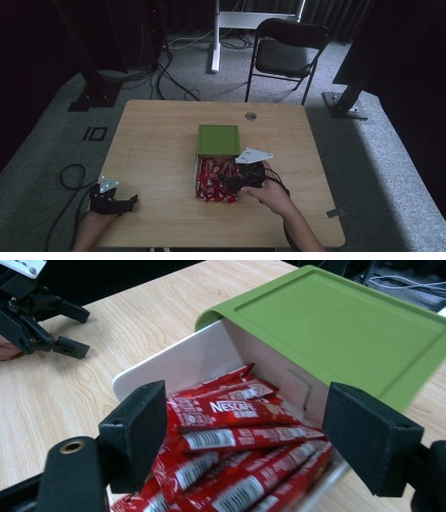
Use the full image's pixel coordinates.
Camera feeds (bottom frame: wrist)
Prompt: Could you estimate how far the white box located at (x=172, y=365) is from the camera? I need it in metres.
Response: The camera is 0.183 metres from the white box located at (x=172, y=365).

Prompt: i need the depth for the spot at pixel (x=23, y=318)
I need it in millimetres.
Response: About 288 millimetres.

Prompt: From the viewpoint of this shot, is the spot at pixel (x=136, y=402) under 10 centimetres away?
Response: yes

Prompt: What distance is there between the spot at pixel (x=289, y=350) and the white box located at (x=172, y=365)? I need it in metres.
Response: That's roughly 0.091 metres.

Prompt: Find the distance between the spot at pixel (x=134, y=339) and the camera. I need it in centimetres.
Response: I'd say 36.5 centimetres.

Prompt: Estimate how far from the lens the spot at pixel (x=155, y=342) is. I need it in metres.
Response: Its depth is about 0.358 metres.

